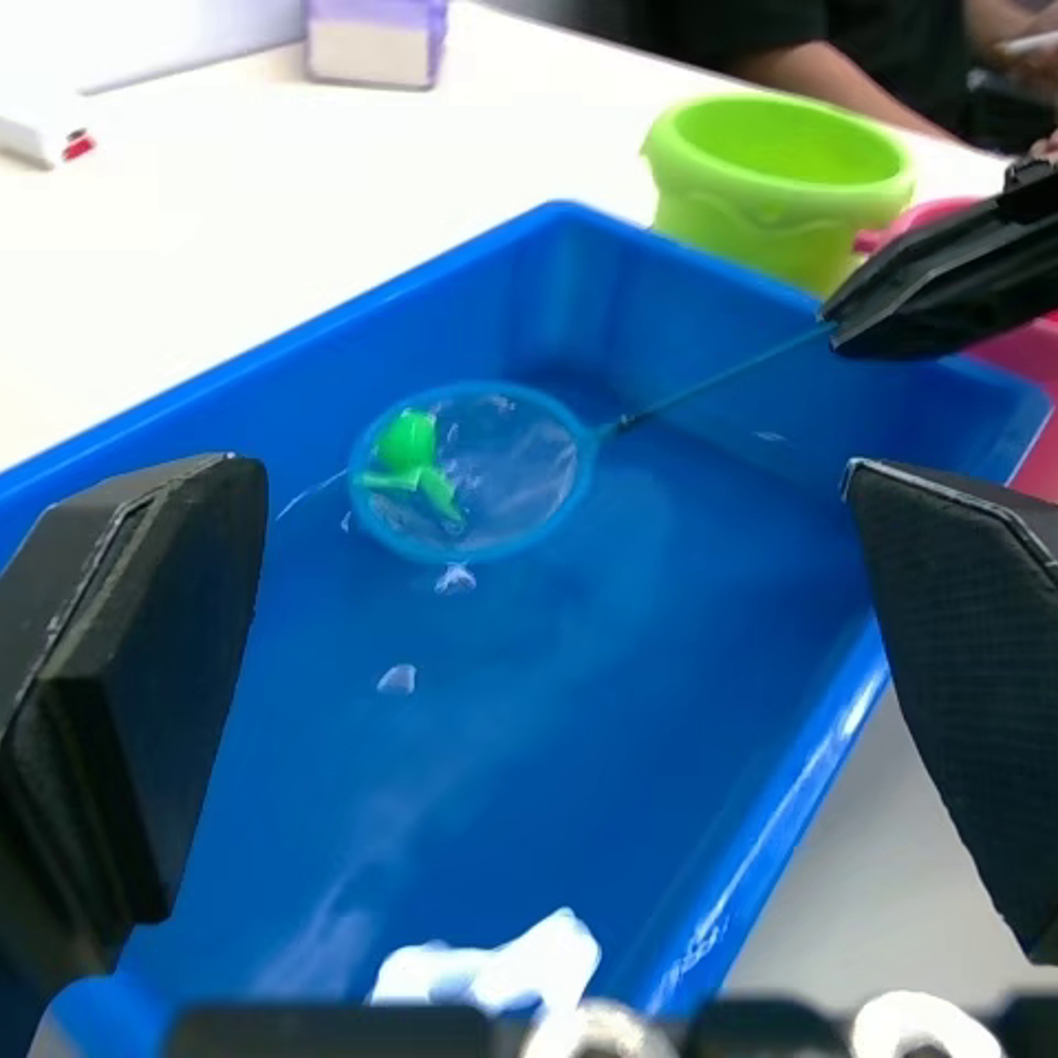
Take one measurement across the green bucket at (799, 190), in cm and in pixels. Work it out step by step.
Physical span: about 10.0 cm
Endpoints: (651, 132), (885, 224)
Apparent span = sqrt((885 - 651)^2 + (224 - 132)^2) = 251 px
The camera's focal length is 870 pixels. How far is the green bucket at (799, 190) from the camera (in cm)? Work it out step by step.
Distance = focal length * physical span / apparent span = 870 * 10.0 / 251 = 34.7 cm
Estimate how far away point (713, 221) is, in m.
0.35
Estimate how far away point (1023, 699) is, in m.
0.07
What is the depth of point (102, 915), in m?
0.07
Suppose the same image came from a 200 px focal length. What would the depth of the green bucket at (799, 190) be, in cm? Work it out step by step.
Distance = focal length * physical span / apparent span = 200 * 10.0 / 251 = 8.0 cm
